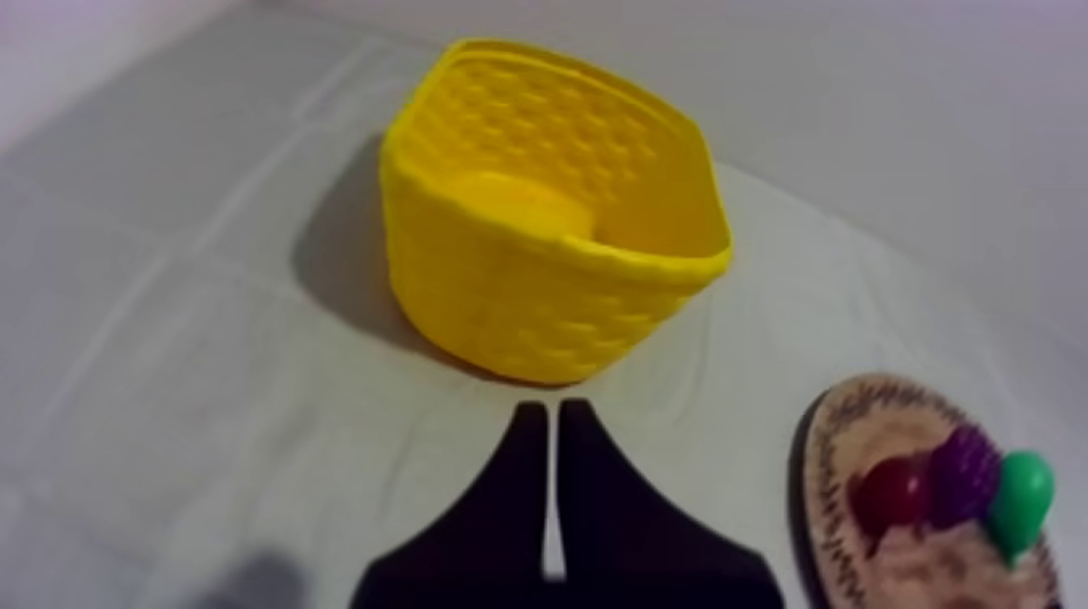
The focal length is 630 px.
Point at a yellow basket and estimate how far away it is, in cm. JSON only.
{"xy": [557, 149], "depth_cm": 47.9}
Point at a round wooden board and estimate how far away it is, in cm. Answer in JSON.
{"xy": [878, 417], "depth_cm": 44.8}
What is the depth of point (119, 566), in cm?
20.8
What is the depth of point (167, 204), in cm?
36.8
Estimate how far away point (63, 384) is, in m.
0.253
